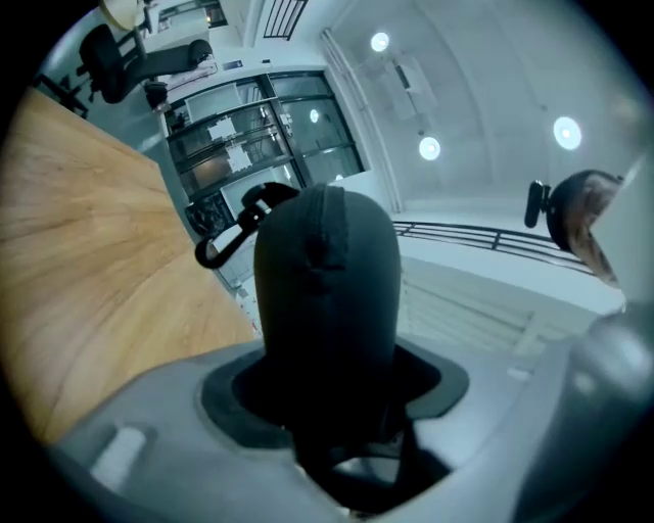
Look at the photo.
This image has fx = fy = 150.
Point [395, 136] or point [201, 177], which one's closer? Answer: point [201, 177]
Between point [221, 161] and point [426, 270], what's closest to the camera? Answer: point [426, 270]
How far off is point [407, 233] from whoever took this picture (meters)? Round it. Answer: 2.6
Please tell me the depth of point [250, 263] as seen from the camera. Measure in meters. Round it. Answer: 2.8
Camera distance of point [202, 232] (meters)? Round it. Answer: 2.3
